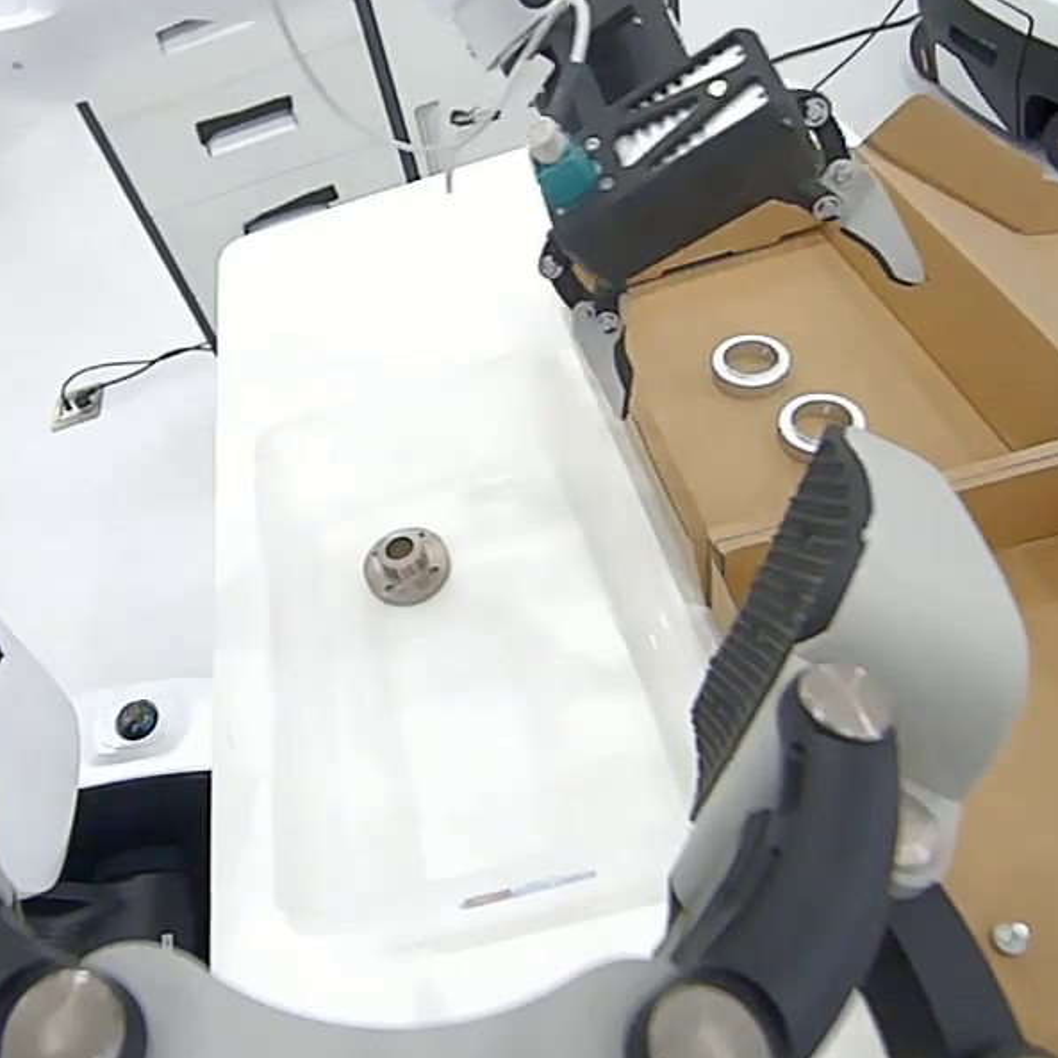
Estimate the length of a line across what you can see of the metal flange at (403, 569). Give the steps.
Real size: about 5.5 cm
Edges: (368, 587), (446, 548)
Size in pixels = sqrt((446 - 368)^2 + (587 - 548)^2) = 87 px
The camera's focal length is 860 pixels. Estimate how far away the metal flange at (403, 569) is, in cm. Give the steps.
Distance from the camera = focal length * real size / size in pixels = 860 * 5.5 / 87 = 54.4 cm
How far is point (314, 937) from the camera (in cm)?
42.2
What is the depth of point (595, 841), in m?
0.417
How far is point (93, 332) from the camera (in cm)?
210.2
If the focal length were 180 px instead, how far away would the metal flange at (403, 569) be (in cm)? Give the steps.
Distance from the camera = focal length * real size / size in pixels = 180 * 5.5 / 87 = 11.4 cm
